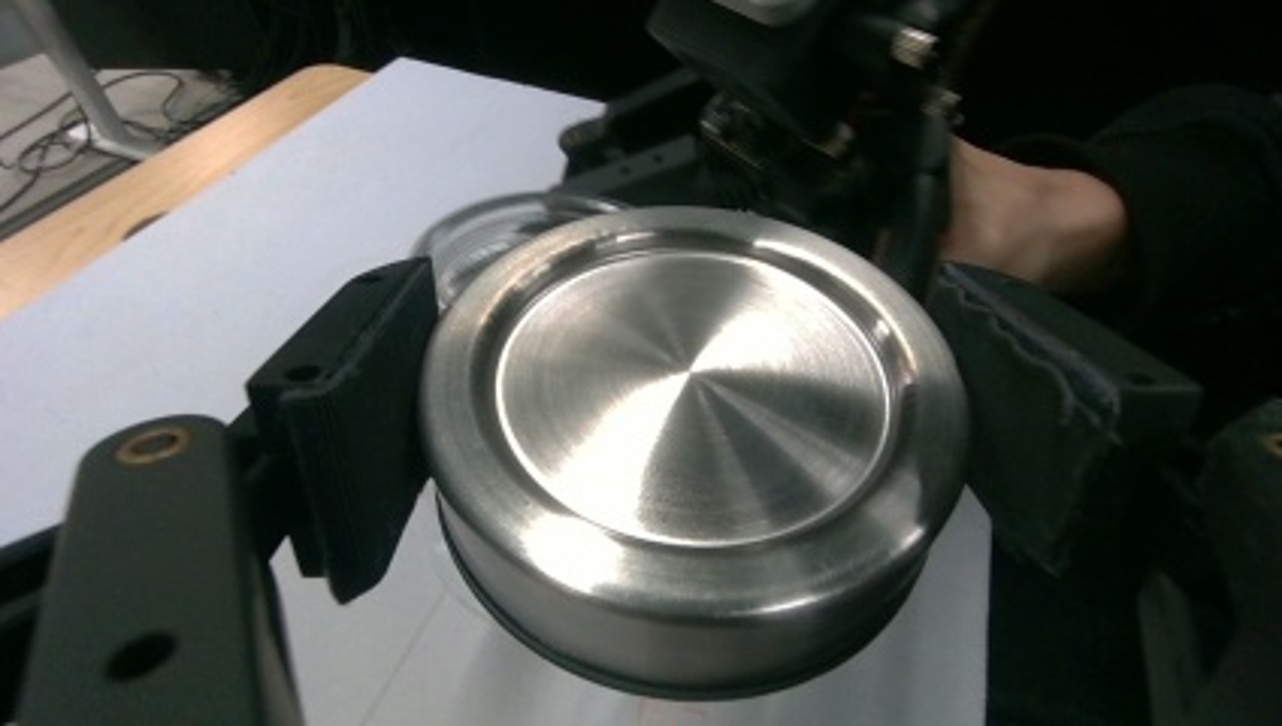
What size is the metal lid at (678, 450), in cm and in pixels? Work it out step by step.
True span ≈ 6.5 cm
Edges: (430, 450), (959, 450)
Span in pixels = 959 - 430 = 529 px
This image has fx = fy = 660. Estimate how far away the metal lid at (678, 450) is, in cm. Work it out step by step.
Depth = focal length * true span / span in pixels = 660 * 6.5 / 529 = 8.1 cm
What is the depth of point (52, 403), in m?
0.31
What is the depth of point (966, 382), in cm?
9.4
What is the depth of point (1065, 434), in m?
0.08
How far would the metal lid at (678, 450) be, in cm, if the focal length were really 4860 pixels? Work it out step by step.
Depth = focal length * true span / span in pixels = 4860 * 6.5 / 529 = 59.7 cm
